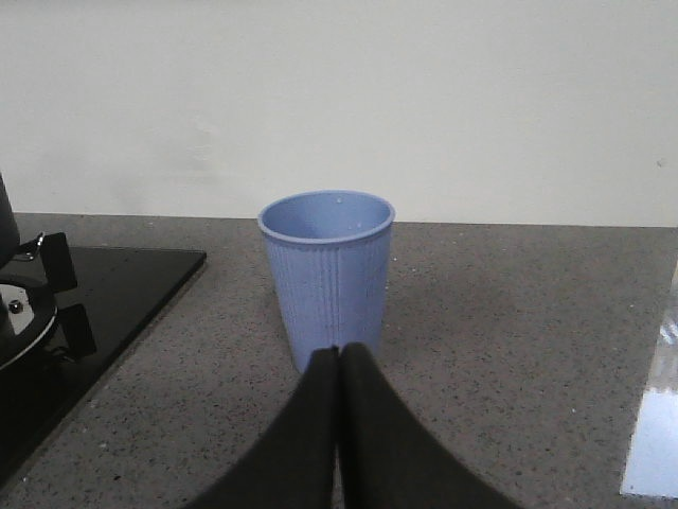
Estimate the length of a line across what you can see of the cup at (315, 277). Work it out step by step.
Real size: about 6.8 cm
Edge pixels: (275, 288), (387, 259)
Size in pixels = sqrt((387 - 275)^2 + (288 - 259)^2) = 116 px
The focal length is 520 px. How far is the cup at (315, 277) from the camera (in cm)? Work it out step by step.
Distance from the camera = focal length * real size / size in pixels = 520 * 6.8 / 116 = 30.5 cm
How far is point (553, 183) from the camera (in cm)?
52.6
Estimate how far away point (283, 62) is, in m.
0.516
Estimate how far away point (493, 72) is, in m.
0.489
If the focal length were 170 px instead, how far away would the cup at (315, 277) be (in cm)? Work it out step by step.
Distance from the camera = focal length * real size / size in pixels = 170 * 6.8 / 116 = 10.0 cm
